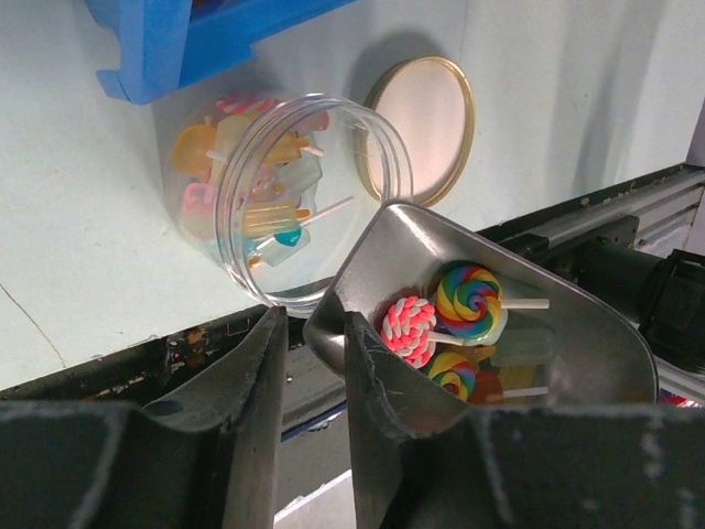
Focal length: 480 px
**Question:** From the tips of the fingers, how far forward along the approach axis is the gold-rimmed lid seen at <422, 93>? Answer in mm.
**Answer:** Around 158mm forward.

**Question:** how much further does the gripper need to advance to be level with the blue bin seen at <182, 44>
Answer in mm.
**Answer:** Roughly 30mm.

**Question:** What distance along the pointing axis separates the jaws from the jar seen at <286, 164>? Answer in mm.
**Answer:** Estimated 90mm.

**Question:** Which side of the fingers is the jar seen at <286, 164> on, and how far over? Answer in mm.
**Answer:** From here, 12mm to the left.

